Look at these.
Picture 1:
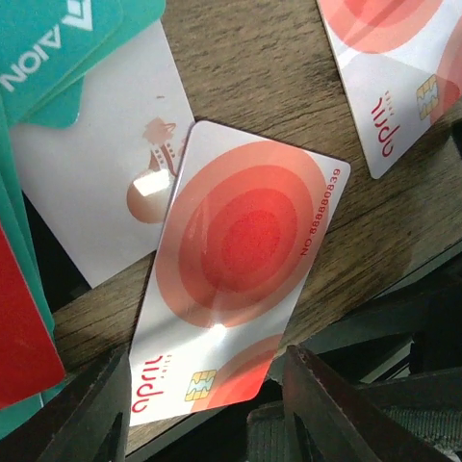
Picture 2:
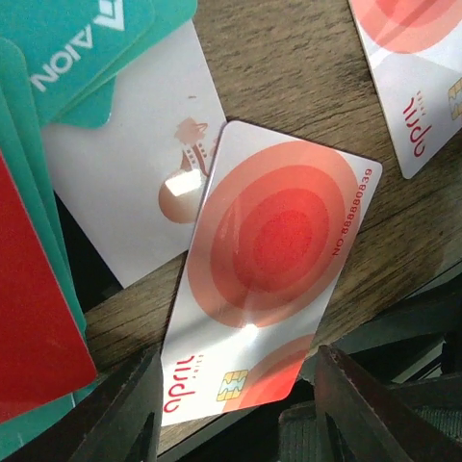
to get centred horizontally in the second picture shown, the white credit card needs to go left.
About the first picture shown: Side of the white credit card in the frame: right.
